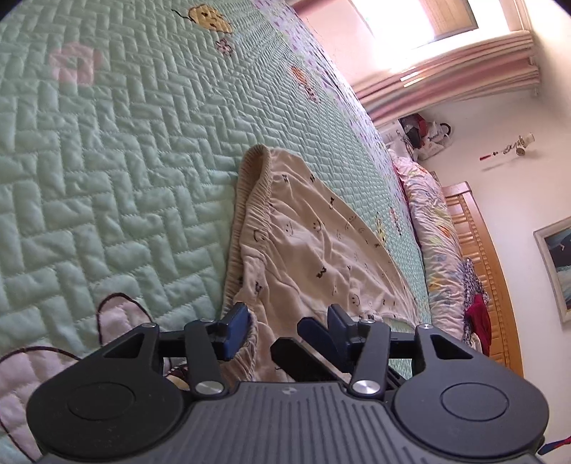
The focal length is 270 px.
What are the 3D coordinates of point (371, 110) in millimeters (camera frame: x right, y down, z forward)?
(817, -1167, 2285)

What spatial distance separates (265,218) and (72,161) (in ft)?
0.54

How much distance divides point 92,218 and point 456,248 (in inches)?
63.41

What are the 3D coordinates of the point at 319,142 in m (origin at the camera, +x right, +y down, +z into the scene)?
(0.063, -0.166, 0.477)

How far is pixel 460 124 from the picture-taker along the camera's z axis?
222.8 cm

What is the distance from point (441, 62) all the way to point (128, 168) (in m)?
2.72

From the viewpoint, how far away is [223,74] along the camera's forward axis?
0.28 m

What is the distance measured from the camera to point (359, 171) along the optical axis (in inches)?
26.99

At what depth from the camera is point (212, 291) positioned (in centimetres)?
17.9

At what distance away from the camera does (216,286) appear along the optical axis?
0.18 m

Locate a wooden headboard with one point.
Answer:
[478,250]

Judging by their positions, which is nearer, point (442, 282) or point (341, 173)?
point (341, 173)

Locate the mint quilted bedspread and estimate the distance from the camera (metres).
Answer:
(106, 160), 0.135 metres

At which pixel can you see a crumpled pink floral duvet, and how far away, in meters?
(432,228), 1.330 meters

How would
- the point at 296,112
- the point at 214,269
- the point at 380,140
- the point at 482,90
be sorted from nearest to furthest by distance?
the point at 214,269 < the point at 296,112 < the point at 380,140 < the point at 482,90

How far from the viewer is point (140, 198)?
150 mm

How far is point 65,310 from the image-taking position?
91 millimetres

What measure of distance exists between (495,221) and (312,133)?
2.05 meters

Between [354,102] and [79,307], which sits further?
[354,102]

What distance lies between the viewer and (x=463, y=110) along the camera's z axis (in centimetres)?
214.0
